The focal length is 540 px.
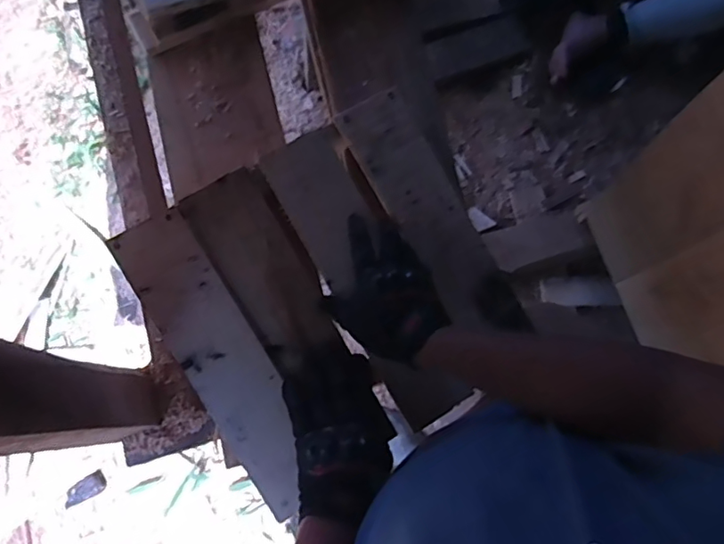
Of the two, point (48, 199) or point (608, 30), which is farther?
point (48, 199)

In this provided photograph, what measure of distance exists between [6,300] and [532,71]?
6.474 ft

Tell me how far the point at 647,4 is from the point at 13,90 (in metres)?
2.304

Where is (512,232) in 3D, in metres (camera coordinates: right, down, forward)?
(0.386, -0.101, 1.379)

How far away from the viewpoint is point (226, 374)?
639 mm

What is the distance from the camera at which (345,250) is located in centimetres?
64.7

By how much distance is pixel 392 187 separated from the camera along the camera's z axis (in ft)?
2.262

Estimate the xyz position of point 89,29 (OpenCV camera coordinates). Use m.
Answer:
(-0.414, -0.367, 0.844)

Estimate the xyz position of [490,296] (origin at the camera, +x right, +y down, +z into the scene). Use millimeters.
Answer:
(163, 31, 683)

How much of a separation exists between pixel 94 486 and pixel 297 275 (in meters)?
1.424

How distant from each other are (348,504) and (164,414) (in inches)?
10.79

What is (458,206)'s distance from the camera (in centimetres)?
69.9

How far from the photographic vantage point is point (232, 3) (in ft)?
2.611

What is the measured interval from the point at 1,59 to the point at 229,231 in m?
2.168

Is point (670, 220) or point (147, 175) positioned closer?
point (147, 175)

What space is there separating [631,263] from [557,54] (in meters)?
0.703

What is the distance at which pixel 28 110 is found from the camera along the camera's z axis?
2.222 metres

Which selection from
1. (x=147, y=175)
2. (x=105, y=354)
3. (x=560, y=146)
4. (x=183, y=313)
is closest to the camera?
(x=183, y=313)

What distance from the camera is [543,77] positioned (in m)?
1.546

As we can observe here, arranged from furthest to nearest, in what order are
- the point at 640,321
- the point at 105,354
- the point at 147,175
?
the point at 105,354
the point at 640,321
the point at 147,175

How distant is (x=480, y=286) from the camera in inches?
26.89

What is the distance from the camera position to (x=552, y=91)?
1.553 m

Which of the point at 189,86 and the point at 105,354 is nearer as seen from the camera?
the point at 189,86
